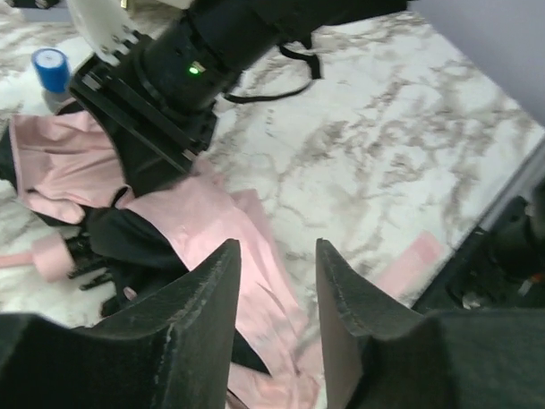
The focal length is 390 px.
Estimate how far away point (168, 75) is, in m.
0.255
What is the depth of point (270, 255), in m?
0.226
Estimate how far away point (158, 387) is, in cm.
6.0
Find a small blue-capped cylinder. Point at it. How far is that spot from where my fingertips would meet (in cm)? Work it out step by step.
Where the fingertips would meet: pixel (277, 247), depth ≈ 14.9 cm
Small blue-capped cylinder: pixel (48, 59), depth ≈ 34.7 cm
Forward = object depth - fingertip depth = 34.7 - 14.9 = 19.8 cm
Right of the fingertips ≈ -21.7 cm
Down from the fingertips ≈ -14.5 cm
Distance = √(forward² + right² + down²) = √(19.8² + (-21.7)² + (-14.5)²) = 32.8 cm
